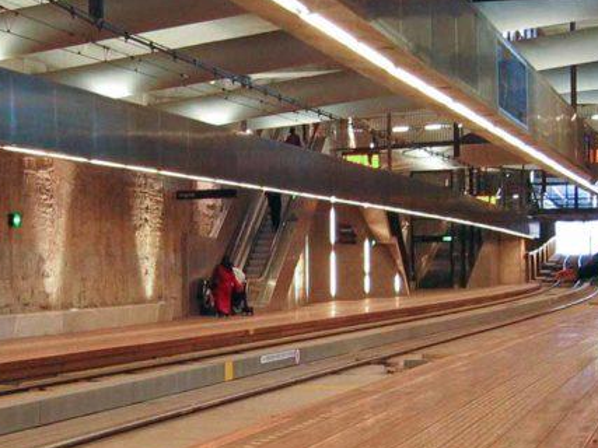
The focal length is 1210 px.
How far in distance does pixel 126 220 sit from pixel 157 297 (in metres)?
2.21

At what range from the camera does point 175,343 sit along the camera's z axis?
16228 mm

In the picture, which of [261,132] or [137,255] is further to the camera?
[261,132]

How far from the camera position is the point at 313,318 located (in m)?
23.3

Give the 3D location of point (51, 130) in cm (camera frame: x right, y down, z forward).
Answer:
(-304, -115, 1469)

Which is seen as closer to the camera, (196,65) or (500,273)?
(196,65)

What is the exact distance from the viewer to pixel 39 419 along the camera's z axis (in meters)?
11.1

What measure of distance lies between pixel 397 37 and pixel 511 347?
7.58 m

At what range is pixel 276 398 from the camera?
1310 cm

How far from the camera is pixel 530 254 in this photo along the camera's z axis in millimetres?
60663

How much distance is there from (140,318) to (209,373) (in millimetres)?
7984

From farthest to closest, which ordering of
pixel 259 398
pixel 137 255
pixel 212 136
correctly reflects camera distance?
pixel 137 255 > pixel 212 136 > pixel 259 398

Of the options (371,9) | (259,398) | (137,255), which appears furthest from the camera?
(137,255)

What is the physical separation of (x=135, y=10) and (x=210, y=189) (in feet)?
31.1

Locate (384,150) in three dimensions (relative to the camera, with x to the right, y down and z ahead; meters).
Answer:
(2.38, -2.06, 34.78)

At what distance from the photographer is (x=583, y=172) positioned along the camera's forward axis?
23.3 meters

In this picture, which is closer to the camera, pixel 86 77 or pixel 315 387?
pixel 315 387

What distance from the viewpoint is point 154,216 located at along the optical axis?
951 inches

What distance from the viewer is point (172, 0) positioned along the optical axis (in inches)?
625

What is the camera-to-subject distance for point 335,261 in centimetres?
3766

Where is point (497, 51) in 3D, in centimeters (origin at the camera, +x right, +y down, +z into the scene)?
(231, -202, 1464)

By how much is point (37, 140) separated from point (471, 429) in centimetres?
799

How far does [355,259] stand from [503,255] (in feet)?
63.6
